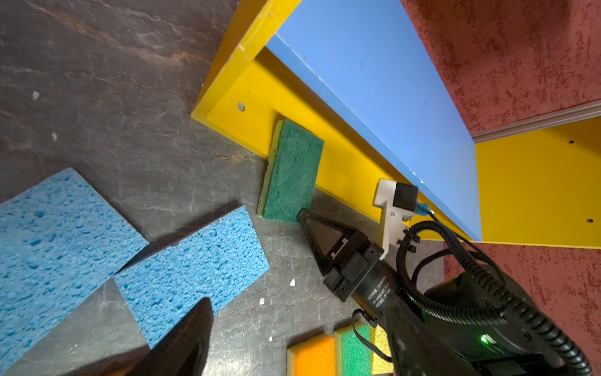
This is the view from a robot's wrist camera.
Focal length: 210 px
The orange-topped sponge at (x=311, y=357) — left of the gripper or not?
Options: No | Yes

No

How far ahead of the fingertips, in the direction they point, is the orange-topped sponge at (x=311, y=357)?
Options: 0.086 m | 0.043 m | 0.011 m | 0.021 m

0.086 m

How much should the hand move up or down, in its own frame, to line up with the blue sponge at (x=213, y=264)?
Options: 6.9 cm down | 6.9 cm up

6.9 cm down

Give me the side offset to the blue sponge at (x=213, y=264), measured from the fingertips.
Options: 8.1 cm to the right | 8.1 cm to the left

8.1 cm to the left

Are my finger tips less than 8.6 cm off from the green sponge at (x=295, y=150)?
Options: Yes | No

No

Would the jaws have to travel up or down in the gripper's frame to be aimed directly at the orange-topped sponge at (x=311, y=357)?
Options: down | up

down

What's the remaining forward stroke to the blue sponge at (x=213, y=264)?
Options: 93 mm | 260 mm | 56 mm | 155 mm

93 mm

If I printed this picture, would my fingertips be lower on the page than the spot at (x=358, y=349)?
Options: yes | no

no

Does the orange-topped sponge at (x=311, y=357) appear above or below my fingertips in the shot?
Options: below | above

below

